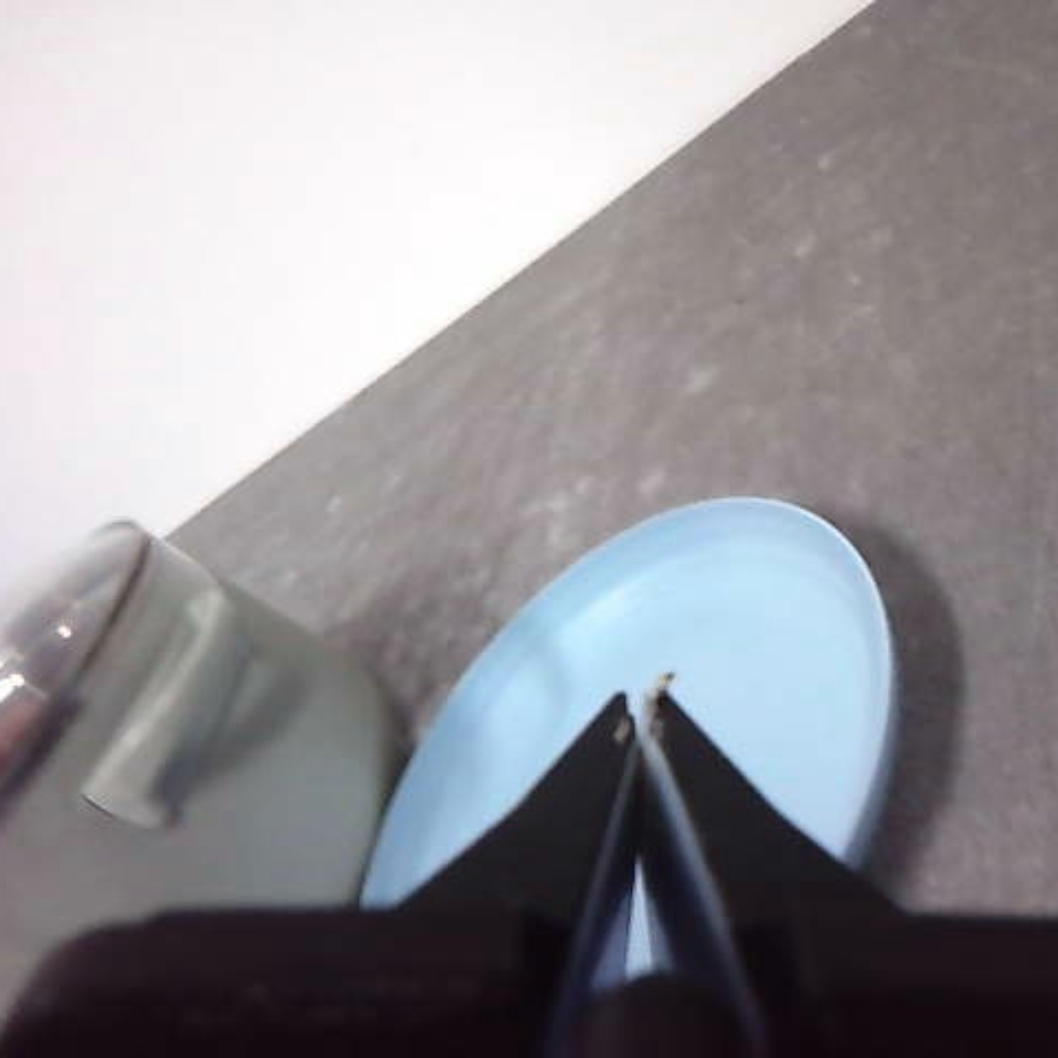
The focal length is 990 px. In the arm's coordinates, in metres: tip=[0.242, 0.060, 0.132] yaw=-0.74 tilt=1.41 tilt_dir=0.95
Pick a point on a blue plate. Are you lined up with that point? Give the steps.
Blue plate: at (781, 616)
Spot straight below the gripper: below the image
Offset right in the image ≈ -0.023 m
Offset up in the image ≈ 0.153 m
Image right, in the arm's axes = (cos(yaw), sin(yaw)) = (cos(-0.74), sin(-0.74)) = (0.738, -0.674)
Image up, in the arm's axes = (-sin(yaw), cos(yaw)) = (0.674, 0.738)
Move = offset right × image right + offset up × image up = -0.023 × (0.738, -0.674) + 0.153 × (0.674, 0.738) = (0.086, 0.128) m
Goal = tip + move = (0.242, 0.060) + (0.086, 0.128) = (0.328, 0.188) m
Length of the move = √(0.086² + 0.128²) = 0.154 m
Lined up (within 0.02 m)? 0.154 ≥ 0.02, so no
